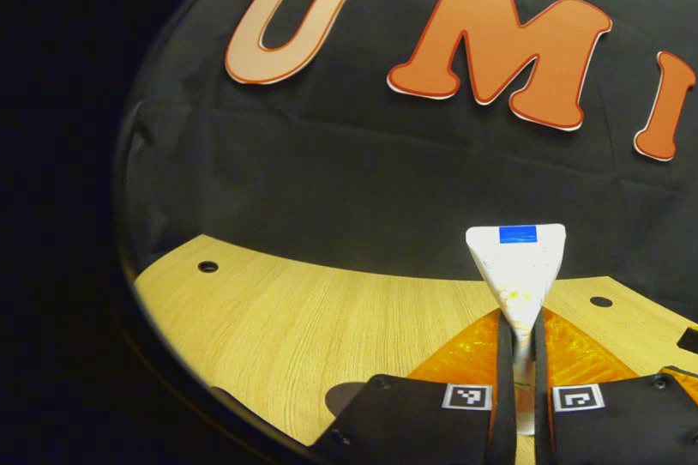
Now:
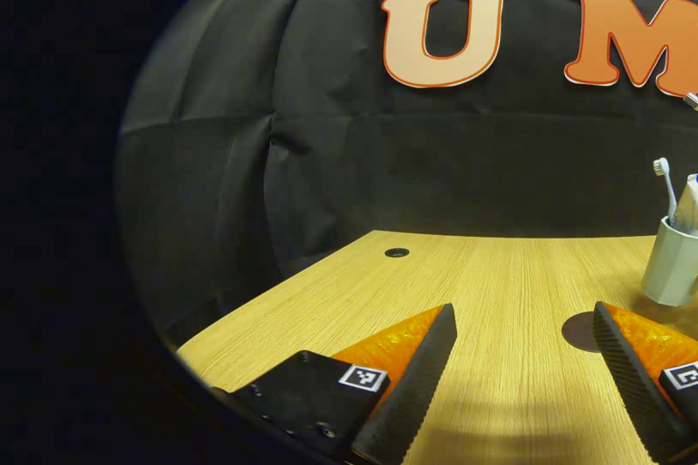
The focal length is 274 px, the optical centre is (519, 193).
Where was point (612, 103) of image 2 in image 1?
[441, 119]
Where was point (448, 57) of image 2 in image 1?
[275, 49]
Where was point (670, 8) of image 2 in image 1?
[562, 10]
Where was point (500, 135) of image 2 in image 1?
[304, 147]
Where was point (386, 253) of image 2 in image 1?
[199, 265]
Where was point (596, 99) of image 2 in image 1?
[427, 115]
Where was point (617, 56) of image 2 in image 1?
[464, 61]
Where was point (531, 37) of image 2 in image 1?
[367, 30]
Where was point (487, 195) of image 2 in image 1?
[290, 216]
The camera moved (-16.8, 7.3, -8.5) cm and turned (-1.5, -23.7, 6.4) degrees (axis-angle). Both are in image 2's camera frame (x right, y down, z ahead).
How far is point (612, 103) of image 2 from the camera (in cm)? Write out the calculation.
Match in image 1: (441, 119)
Lens distortion: too large to triangulate
Depth by eye ≈ 56.3 cm
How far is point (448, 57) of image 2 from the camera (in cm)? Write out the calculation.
Match in image 1: (275, 49)
Lens distortion: too large to triangulate
Depth by eye ≈ 51.8 cm
